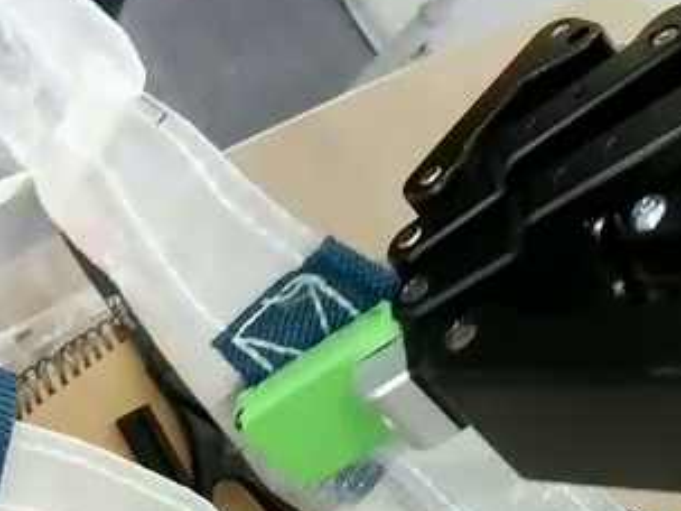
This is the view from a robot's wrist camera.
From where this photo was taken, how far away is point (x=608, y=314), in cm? 10.9
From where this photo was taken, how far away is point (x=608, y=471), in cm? 12.0
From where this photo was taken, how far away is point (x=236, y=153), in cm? 44.0
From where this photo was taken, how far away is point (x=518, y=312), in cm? 12.1
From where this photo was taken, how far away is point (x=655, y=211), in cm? 11.7
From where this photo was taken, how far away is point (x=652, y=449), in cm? 10.9
